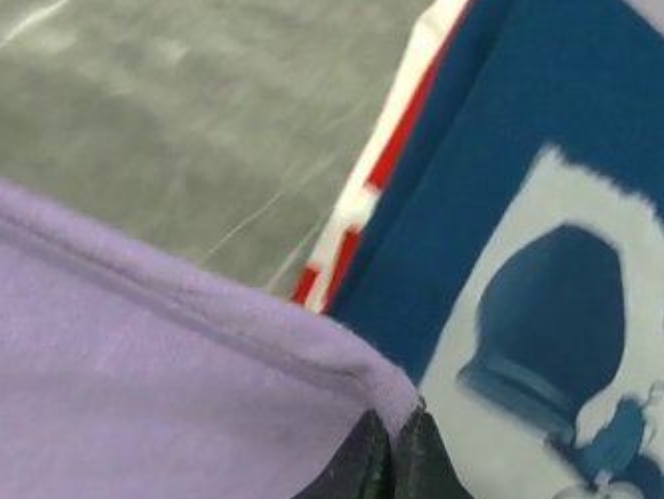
For this image, determine the depth of point (617,396).
Answer: 273 millimeters
What's the depth of point (545,0) in this frame?
Answer: 287 millimeters
From where the camera stands, is point (379,252) or point (178,366) closer?
Answer: point (178,366)
Would you say point (363,168) sits under 500 millimeters away from the camera? True or false?
Answer: true
distance from point (379,252) to point (178,366)?
Answer: 79 millimeters
